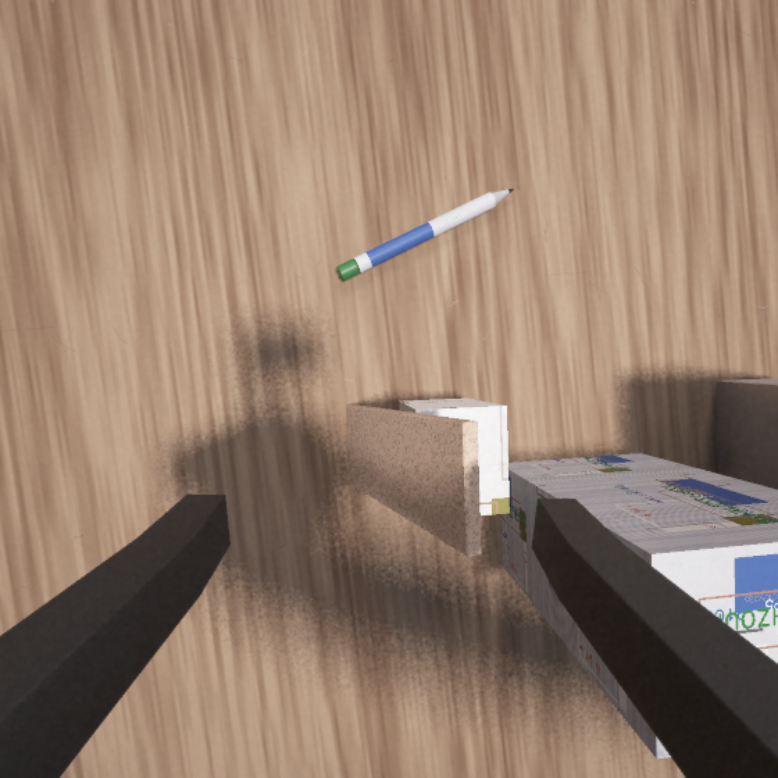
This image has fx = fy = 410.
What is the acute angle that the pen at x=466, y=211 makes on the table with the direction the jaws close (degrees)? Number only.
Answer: 28
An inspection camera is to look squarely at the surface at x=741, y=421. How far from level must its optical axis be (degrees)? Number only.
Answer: 23
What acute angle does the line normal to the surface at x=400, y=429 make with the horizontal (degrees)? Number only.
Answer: 21
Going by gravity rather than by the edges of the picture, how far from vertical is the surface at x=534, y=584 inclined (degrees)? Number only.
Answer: 0
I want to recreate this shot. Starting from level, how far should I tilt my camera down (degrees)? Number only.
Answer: 84
